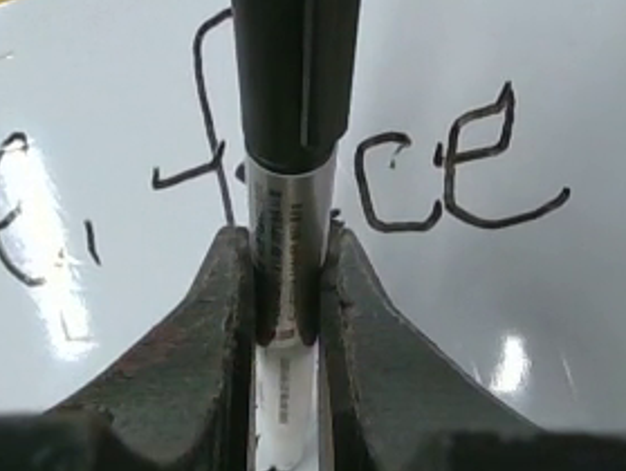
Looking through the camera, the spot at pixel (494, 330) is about 7.3 inches away.
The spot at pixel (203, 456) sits 2.8 inches from the camera.
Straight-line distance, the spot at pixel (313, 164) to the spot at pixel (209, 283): 1.3 inches.
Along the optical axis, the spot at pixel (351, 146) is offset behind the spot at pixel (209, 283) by 2.3 inches.
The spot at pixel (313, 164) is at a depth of 3.9 inches.
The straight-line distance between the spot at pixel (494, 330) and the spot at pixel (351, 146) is 1.9 inches.
